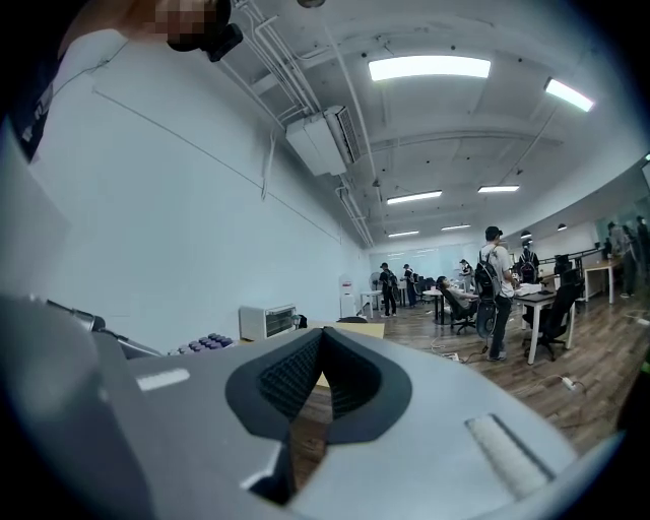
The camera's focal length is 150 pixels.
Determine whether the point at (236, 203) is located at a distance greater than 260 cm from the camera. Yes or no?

no

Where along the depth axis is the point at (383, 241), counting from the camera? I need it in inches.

235.3 in

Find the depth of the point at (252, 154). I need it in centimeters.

132.0 cm

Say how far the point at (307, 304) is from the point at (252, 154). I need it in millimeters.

1894 mm

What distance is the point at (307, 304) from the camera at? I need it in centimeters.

200.6 cm

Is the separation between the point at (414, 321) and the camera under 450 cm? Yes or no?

yes

